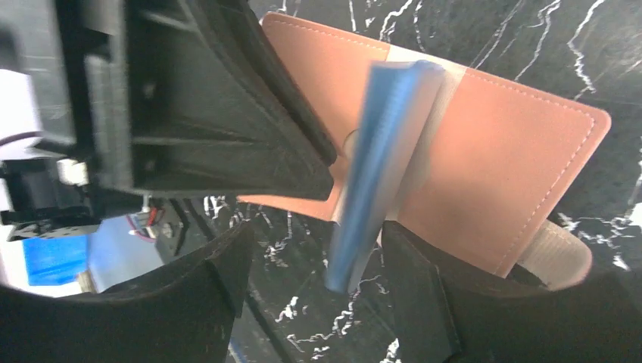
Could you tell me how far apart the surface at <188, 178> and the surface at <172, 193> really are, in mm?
Roughly 8 millimeters.
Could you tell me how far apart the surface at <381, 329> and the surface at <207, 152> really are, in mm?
Roughly 158 millimeters.
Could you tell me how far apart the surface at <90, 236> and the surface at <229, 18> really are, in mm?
Roughly 815 millimeters.
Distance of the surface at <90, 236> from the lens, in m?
Roughly 0.746 meters.
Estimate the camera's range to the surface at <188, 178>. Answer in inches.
Roughly 5.1 inches.
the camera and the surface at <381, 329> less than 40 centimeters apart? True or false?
True.
